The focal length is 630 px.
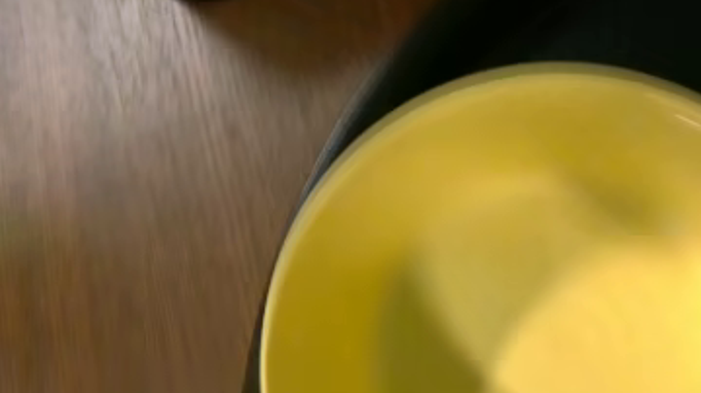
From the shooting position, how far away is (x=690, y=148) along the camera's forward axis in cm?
12.1

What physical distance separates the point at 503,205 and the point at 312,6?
9.4 centimetres

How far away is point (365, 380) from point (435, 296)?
29 mm

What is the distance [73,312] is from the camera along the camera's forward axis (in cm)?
21.8

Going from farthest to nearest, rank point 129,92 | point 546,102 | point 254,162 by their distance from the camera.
point 129,92 > point 254,162 > point 546,102

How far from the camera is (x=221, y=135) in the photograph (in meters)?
0.211

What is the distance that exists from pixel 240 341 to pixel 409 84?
0.093 meters

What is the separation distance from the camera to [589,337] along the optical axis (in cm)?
15.7

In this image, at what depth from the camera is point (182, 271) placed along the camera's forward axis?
0.679 ft

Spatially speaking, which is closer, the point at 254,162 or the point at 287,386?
the point at 287,386

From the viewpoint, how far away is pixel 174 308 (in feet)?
0.674

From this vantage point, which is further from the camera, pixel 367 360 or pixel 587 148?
pixel 367 360

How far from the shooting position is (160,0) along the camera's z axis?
0.229 meters

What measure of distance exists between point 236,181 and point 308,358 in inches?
3.13

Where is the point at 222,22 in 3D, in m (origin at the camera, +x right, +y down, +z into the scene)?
(-0.043, -0.059, 0.218)

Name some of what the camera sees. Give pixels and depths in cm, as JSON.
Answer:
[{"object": "round yellow bowl", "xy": [649, 310], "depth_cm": 15.2}]

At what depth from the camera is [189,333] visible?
202mm

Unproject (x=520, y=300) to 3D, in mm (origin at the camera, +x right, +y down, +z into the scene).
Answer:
(45, 28, 165)
